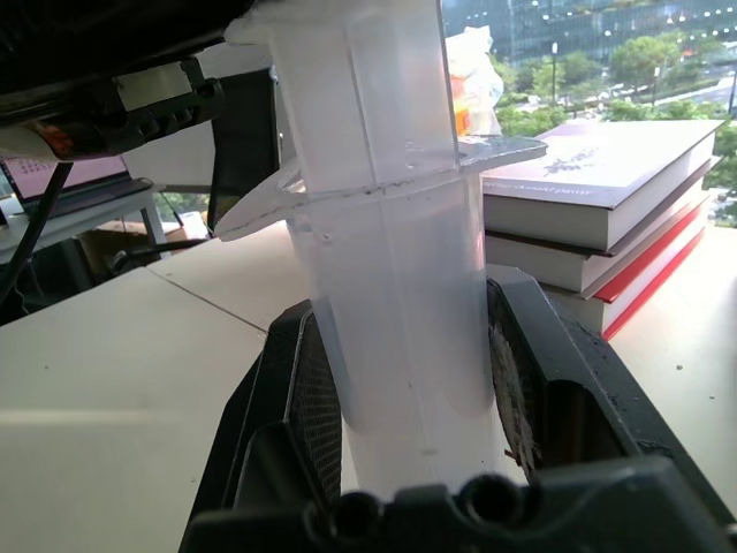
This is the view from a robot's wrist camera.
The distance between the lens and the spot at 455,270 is 8.1cm.
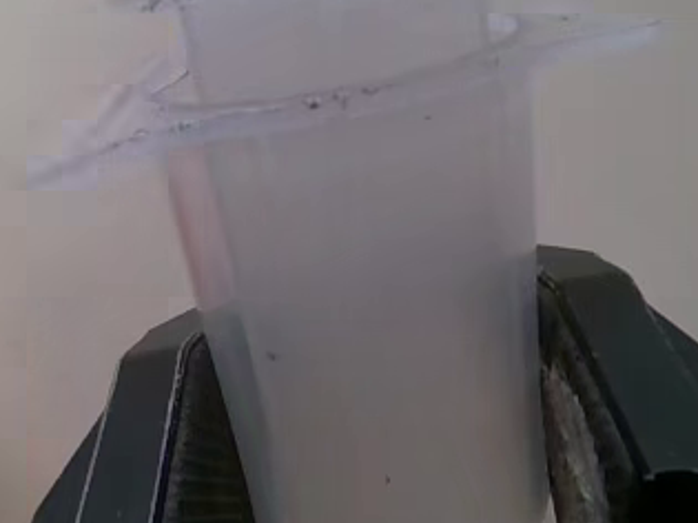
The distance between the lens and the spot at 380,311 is 7.5cm.
